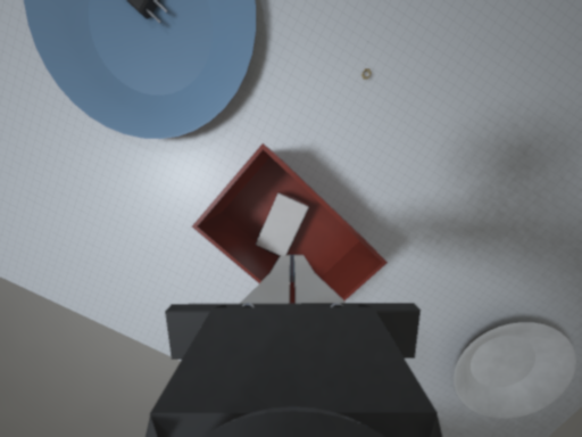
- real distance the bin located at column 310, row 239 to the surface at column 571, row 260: 13.8 inches
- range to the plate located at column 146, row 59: 10.0 inches
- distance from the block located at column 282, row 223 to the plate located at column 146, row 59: 9.7 inches
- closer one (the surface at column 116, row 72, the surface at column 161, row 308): the surface at column 116, row 72
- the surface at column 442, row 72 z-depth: 9.9 inches
